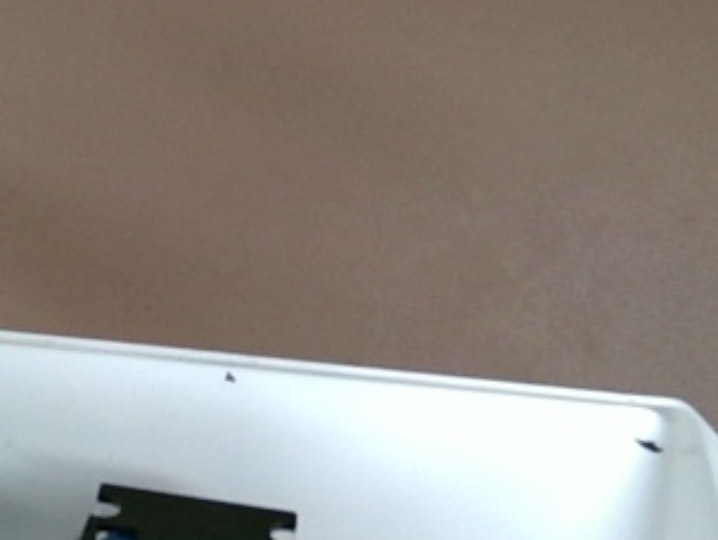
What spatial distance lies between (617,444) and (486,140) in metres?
0.243

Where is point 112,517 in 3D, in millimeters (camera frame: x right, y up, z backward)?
(-39, -39, -139)

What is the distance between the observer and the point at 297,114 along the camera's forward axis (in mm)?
423

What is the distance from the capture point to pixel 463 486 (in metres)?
0.202

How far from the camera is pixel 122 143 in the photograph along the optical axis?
0.419m

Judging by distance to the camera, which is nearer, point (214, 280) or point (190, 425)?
point (190, 425)

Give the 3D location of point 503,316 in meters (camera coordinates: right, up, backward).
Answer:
(0.062, -0.021, -0.415)

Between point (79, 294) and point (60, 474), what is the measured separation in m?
0.218

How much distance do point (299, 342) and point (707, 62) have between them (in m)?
0.215

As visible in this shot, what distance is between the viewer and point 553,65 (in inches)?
16.89

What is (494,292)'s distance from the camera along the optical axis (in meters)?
0.416

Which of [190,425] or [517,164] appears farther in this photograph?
[517,164]

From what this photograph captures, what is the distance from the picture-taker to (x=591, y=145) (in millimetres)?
425

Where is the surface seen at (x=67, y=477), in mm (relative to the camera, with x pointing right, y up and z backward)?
(-67, -48, -203)

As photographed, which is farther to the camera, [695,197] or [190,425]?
[695,197]

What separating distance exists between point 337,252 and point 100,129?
0.123 m

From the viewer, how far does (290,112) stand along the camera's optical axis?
0.423 metres

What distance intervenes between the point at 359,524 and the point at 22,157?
287 mm

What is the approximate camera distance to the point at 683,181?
0.425 m

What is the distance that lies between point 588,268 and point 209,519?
305 mm

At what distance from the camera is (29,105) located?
1.378 ft
